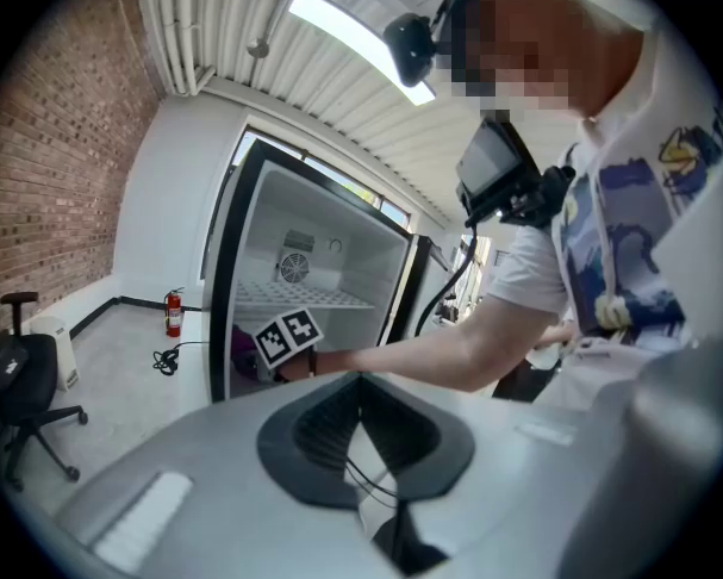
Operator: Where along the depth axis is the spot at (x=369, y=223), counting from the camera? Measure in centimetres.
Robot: around 32.2 centimetres
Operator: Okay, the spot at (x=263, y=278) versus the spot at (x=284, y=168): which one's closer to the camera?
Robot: the spot at (x=284, y=168)
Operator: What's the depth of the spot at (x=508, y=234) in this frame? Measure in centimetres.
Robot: around 301.1 centimetres
